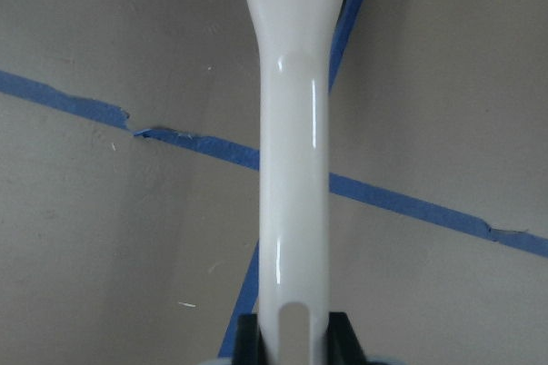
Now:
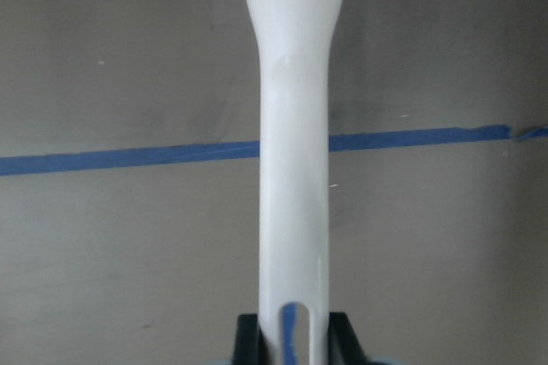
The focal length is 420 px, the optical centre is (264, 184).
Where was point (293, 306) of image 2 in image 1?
moved
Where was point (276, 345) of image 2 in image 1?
moved
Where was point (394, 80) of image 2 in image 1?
out of view
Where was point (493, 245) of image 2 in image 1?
[88, 265]
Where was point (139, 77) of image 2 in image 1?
out of view
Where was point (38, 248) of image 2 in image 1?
out of view
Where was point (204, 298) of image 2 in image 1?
out of view
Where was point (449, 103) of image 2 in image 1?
[37, 48]
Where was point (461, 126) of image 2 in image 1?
[52, 86]
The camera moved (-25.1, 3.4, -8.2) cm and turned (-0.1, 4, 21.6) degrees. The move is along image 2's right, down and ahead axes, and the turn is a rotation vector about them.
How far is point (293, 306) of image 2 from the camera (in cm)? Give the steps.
Match in image 1: it moved, so can't triangulate
Depth ≈ 14.0 cm
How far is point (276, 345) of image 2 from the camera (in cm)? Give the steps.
Match in image 1: it moved, so can't triangulate
Depth ≈ 14.0 cm
